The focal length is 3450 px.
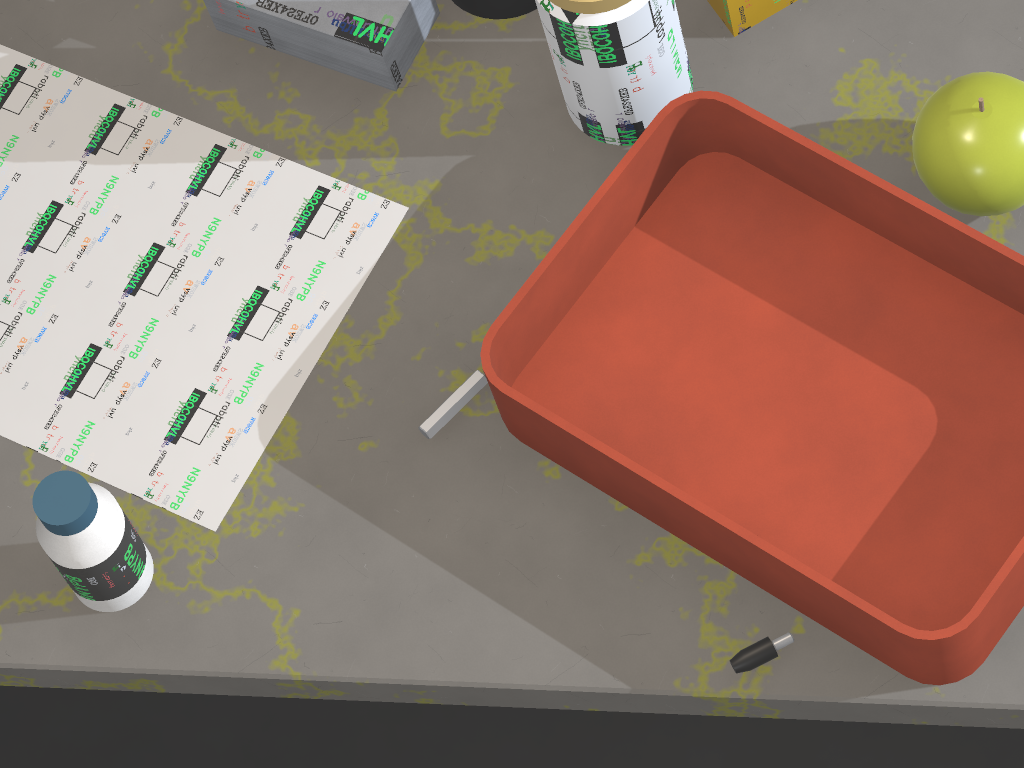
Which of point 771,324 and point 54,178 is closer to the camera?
point 771,324

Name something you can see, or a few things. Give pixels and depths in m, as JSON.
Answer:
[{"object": "plug", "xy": [759, 653], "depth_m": 1.706}]

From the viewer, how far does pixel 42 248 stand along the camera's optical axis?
74.64 inches

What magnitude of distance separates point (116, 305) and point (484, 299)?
0.203 m

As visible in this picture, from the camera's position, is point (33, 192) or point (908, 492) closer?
point (908, 492)

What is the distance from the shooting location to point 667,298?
1813mm

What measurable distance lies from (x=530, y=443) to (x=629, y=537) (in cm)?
7.4

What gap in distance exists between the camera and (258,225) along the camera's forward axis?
1879 mm

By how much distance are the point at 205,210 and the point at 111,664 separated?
26.7 centimetres

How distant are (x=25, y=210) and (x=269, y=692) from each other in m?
0.321

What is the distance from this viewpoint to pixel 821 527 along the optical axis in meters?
1.740

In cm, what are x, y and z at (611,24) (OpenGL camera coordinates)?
(5.0, 18.2, -175.0)

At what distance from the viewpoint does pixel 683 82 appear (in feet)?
6.036

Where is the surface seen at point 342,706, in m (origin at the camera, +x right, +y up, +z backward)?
(-0.132, -0.252, -2.695)

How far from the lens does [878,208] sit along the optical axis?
1.781 meters

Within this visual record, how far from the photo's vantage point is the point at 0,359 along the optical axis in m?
1.869

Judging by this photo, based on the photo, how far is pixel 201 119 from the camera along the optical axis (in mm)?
1917
